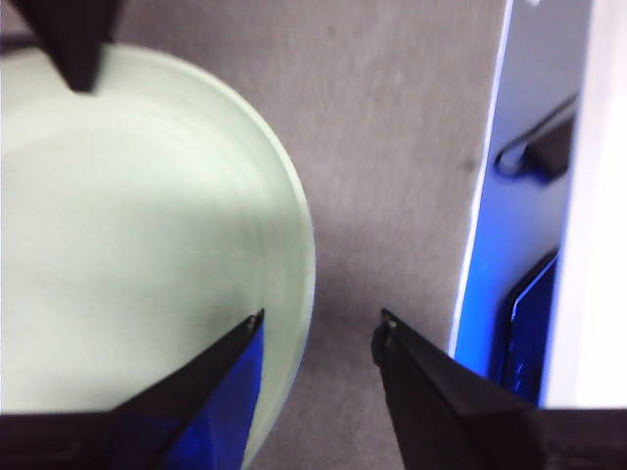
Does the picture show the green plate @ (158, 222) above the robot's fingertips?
yes
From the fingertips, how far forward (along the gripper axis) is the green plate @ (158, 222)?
about 9cm
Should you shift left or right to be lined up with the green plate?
left
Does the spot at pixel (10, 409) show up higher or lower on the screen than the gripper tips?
lower
